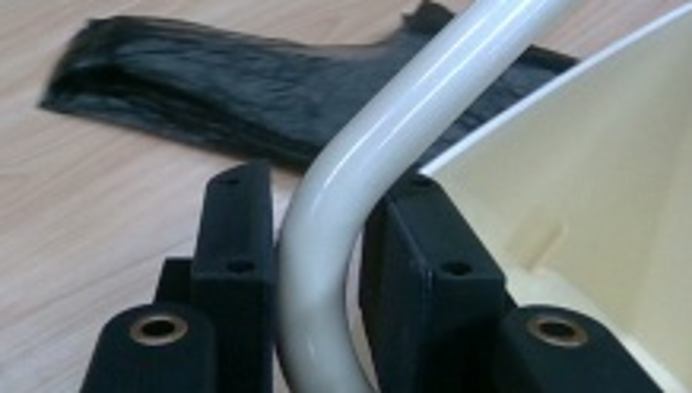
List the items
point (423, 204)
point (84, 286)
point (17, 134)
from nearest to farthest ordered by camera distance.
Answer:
1. point (423, 204)
2. point (84, 286)
3. point (17, 134)

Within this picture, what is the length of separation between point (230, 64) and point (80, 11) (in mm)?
106

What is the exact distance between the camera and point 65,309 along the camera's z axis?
262 millimetres

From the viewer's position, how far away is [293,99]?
312 mm

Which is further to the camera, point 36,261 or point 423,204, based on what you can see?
point 36,261

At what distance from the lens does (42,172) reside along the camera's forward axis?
11.59 inches

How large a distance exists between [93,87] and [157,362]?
27.5 cm

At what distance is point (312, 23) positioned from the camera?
0.383 m

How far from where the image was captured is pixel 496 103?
0.334m

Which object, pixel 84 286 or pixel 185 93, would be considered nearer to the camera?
pixel 84 286

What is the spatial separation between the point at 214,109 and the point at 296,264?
0.229 metres

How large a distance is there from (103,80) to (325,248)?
0.830ft

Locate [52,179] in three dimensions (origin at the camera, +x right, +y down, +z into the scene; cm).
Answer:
(-13.1, -0.8, 29.4)

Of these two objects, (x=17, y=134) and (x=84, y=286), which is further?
(x=17, y=134)

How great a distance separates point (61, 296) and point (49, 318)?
0.010 meters

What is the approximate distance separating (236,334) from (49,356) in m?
0.204

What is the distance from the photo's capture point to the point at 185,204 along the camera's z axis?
0.986 feet

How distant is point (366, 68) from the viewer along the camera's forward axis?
32.5 centimetres

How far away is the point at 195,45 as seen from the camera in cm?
31.4

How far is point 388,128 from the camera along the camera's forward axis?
0.303ft

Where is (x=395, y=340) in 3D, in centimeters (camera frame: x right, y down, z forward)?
(0.6, 1.8, 8.9)

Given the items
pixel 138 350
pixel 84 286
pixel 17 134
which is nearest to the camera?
pixel 138 350

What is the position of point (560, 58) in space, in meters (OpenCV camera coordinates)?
(0.106, -0.070, 0.366)
